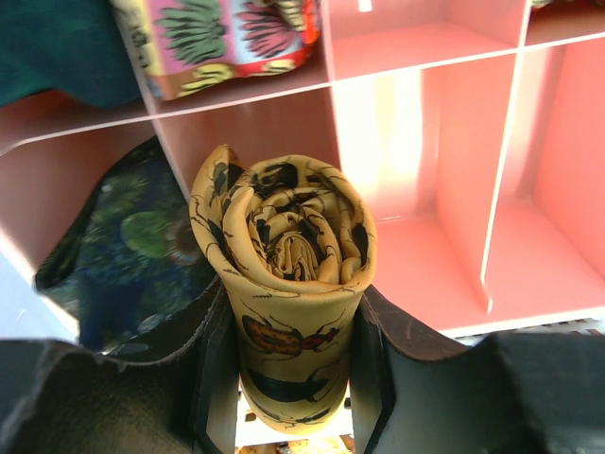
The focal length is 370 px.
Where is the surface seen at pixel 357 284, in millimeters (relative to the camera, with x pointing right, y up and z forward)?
(14, -14, 96)

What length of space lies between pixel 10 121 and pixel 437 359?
0.14 metres

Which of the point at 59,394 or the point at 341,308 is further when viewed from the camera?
the point at 341,308

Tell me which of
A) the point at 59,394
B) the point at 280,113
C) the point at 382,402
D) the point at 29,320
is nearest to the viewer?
the point at 59,394

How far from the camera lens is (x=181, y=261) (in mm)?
130

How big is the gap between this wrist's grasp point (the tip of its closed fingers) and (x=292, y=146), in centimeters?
7.2

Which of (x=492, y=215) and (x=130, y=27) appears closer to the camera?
(x=130, y=27)

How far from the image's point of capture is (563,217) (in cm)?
19.0

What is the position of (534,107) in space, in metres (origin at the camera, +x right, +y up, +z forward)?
(0.116, 0.061, 0.185)

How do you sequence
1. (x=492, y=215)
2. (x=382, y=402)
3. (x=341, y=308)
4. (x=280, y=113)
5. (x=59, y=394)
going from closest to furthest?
(x=59, y=394)
(x=382, y=402)
(x=341, y=308)
(x=492, y=215)
(x=280, y=113)

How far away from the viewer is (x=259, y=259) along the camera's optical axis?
0.09m

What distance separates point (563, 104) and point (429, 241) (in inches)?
3.61

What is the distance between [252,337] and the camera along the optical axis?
10.0 cm

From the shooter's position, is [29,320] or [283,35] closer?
[283,35]

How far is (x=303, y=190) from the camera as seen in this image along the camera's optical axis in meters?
0.11

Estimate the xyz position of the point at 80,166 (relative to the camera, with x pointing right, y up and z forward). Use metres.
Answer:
(-0.095, 0.027, 0.157)

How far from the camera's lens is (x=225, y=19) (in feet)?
0.33

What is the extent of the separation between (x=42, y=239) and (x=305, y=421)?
113 mm

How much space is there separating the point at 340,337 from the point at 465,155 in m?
0.11

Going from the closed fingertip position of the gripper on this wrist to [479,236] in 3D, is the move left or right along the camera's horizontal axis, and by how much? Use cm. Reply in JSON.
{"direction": "right", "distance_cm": 8.0}

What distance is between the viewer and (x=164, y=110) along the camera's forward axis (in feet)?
0.38

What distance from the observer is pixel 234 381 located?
0.11 meters

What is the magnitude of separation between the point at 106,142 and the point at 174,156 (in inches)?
2.80

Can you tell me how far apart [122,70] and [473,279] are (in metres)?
0.17

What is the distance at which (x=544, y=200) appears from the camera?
20.5cm

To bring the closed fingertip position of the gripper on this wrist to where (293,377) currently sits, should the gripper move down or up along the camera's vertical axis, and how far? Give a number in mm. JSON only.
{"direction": "down", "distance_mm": 24}

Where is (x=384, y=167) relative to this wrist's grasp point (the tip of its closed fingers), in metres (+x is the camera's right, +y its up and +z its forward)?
(0.047, 0.051, 0.050)
